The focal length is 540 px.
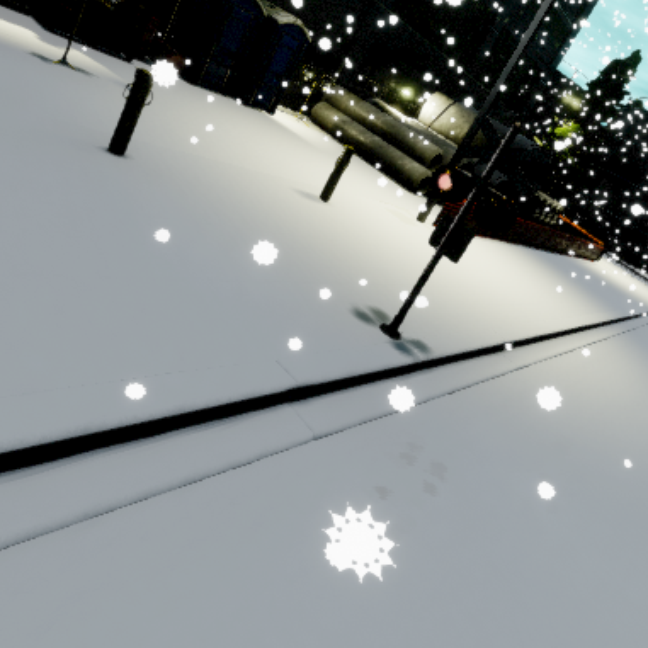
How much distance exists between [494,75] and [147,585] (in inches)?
1191

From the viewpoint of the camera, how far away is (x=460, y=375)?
23.5 feet

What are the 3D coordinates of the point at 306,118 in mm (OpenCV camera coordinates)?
(-587, -7929, 20400)

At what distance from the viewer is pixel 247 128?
547 inches

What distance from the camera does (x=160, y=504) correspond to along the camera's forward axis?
360 cm

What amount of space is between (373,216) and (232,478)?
852 cm

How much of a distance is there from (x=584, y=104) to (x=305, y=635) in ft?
171

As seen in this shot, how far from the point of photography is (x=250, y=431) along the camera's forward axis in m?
4.40

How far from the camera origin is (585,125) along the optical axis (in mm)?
46788

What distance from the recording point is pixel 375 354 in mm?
5955

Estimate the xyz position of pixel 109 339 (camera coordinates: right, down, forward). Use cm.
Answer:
(-152, 8, 424)

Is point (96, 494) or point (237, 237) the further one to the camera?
point (237, 237)

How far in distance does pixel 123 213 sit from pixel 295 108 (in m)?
16.3

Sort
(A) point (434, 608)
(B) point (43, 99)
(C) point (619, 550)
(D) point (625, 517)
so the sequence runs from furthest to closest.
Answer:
(B) point (43, 99) > (D) point (625, 517) > (C) point (619, 550) > (A) point (434, 608)

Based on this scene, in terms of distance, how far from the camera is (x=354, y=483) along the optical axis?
4556 mm

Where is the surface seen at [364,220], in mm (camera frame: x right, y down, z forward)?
(880, -2169, 11044)

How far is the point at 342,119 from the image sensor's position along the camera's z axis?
64.7 feet

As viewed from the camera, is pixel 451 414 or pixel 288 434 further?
pixel 451 414

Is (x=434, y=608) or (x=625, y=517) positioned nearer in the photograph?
(x=434, y=608)

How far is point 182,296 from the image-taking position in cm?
520

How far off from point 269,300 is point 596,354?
30.3ft

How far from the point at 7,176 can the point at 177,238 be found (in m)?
1.64

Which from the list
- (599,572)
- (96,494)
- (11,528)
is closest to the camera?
(11,528)
